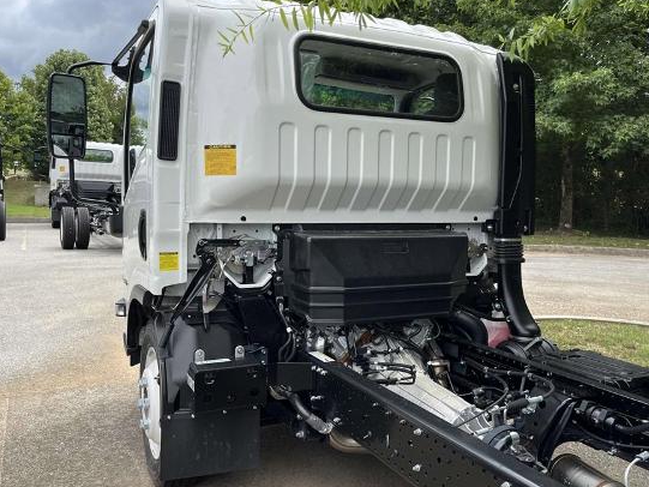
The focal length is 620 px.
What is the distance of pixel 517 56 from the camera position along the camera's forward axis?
330cm

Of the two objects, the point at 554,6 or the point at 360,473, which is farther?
the point at 554,6

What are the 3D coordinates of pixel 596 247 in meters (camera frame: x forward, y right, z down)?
(15.43, 6.73, 0.10)

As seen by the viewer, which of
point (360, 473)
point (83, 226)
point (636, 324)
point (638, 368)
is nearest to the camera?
point (638, 368)

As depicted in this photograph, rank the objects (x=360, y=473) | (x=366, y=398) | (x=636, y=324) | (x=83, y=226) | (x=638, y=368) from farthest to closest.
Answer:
(x=83, y=226) → (x=636, y=324) → (x=360, y=473) → (x=638, y=368) → (x=366, y=398)

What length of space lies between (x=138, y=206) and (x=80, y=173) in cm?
1483

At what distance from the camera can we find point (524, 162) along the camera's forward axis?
3.64 m

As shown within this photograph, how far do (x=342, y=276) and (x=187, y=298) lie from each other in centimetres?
81

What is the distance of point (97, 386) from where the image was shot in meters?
4.91

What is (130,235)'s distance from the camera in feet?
12.5

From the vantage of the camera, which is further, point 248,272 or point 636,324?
point 636,324

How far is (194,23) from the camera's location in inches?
114

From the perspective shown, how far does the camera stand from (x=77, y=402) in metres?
4.55

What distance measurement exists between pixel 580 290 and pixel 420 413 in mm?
8123

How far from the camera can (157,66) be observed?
9.71 ft

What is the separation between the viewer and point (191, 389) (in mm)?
2792

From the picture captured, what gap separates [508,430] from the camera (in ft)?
7.85

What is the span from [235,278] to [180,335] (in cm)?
38

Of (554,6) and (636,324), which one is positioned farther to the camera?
(554,6)

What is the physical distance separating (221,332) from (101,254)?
1152 centimetres

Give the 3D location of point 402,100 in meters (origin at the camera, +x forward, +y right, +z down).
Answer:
(3.54, 0.44, -0.82)

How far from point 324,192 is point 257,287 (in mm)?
587

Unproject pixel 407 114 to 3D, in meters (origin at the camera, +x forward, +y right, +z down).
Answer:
(3.35, 0.45, -0.69)
